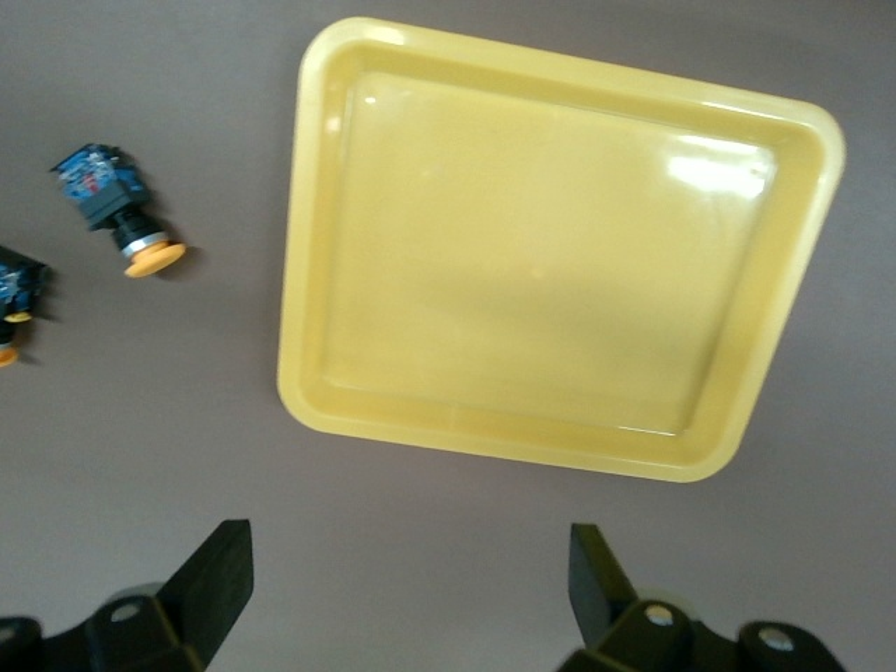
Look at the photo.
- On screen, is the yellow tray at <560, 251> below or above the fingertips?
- above
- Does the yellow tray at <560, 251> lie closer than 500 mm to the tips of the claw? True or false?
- true
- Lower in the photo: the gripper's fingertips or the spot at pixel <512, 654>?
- the spot at pixel <512, 654>
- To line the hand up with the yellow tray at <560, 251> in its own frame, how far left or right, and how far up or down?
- 88 mm to the right; 95 mm up
